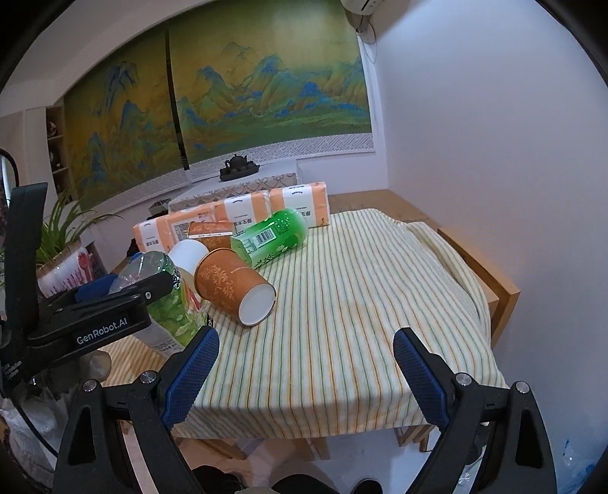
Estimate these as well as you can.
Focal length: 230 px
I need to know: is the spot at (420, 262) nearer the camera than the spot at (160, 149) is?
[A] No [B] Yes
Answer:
[B]
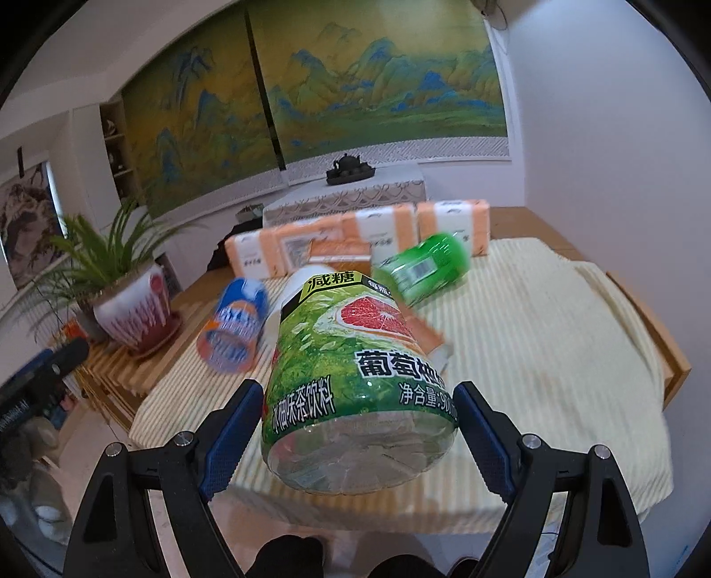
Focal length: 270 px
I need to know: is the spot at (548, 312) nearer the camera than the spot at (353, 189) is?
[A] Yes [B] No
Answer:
[A]
